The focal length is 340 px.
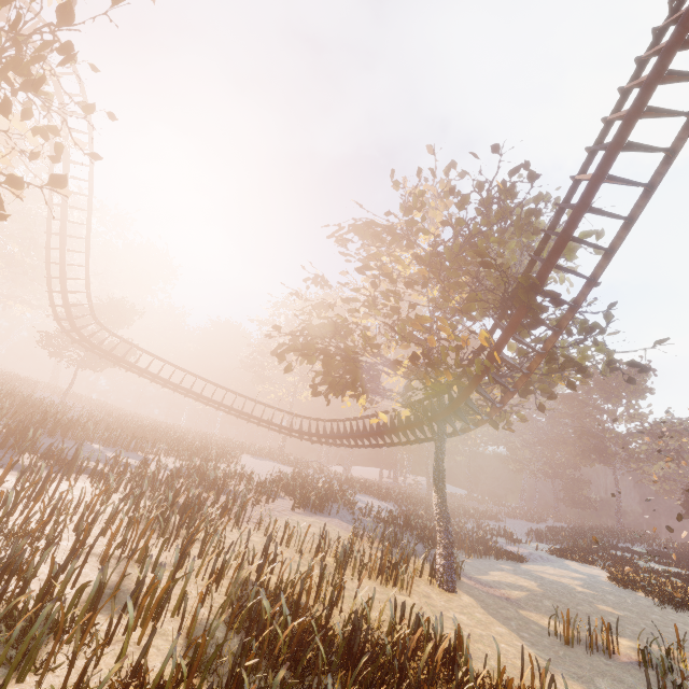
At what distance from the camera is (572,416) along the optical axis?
62719 millimetres

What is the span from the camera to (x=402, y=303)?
208 ft

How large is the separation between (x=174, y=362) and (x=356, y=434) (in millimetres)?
68682

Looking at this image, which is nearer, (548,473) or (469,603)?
(469,603)

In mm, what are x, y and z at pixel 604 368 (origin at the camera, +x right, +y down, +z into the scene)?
(11367, 1059, 15062)

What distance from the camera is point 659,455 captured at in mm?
51219

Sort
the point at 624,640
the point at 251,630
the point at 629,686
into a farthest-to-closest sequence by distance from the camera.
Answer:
the point at 624,640 → the point at 629,686 → the point at 251,630

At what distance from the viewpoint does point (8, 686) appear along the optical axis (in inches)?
178

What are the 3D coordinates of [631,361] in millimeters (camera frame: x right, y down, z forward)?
(13650, 794, 16391)

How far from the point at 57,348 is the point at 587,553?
51.4m

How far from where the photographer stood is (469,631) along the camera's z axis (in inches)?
428

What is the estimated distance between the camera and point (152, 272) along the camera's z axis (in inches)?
2650

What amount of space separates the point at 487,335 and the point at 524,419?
10892 mm

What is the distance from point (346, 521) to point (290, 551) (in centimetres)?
879

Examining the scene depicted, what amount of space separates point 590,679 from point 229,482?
16.8m

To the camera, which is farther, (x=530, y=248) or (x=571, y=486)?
(x=571, y=486)

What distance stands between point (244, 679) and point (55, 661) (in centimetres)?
276

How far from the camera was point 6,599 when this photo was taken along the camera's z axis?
19.9 ft

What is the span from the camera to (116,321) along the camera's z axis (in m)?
35.6

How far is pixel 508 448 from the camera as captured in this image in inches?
3108

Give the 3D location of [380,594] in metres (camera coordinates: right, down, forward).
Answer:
(1.21, 8.43, 11.60)

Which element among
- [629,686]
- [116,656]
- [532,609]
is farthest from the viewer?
[532,609]

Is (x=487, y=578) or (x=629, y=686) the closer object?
(x=629, y=686)
